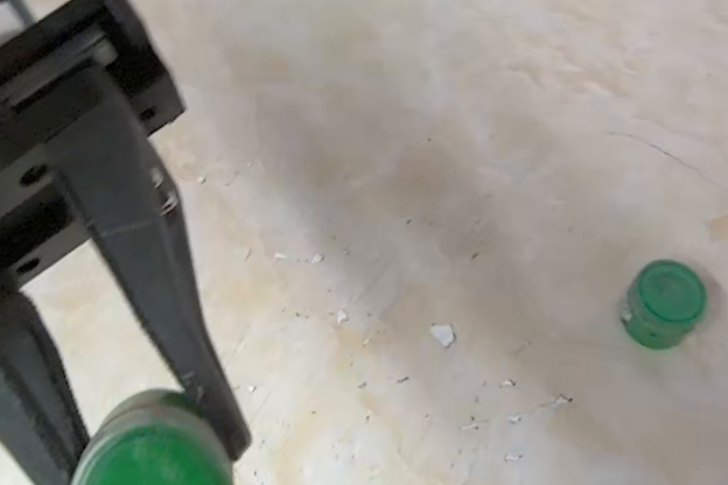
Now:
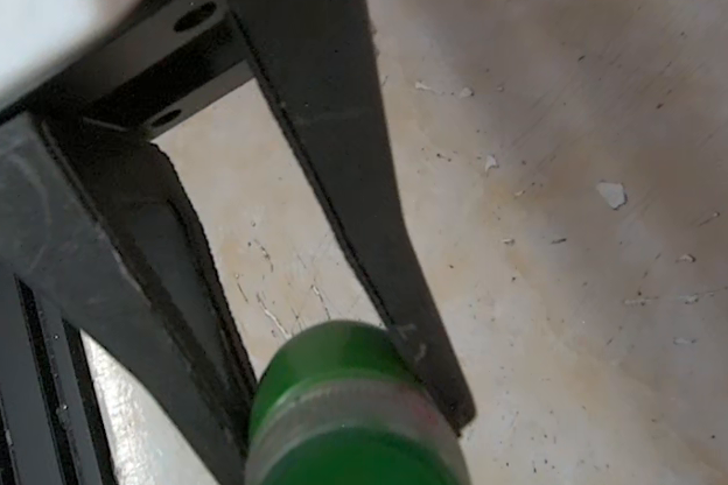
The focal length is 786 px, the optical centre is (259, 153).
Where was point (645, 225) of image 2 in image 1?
[472, 358]
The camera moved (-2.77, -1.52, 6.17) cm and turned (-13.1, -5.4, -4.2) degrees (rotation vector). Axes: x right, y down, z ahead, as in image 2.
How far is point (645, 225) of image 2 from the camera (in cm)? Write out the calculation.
Match in image 1: (472, 358)
Lens distortion: small, but non-square pixels can throw off triangulation
Estimated depth ≈ 35.7 cm
